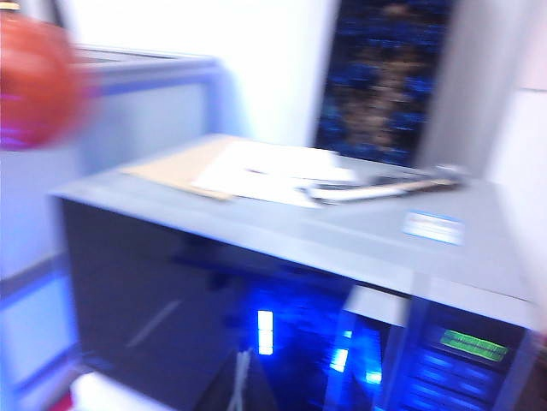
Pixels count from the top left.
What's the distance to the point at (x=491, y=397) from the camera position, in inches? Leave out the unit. 11.3
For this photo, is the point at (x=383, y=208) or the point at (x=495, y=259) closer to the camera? point at (x=495, y=259)
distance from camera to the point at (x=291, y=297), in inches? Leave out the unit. 12.8
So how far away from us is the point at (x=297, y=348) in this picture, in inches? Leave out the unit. 13.3
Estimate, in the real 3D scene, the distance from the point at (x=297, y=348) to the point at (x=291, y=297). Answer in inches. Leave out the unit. 1.9
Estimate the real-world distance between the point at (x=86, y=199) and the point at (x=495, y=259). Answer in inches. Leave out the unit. 15.2
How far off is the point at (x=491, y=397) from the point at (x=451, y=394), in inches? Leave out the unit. 1.1
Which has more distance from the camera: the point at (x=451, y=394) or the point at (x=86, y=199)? point at (x=86, y=199)
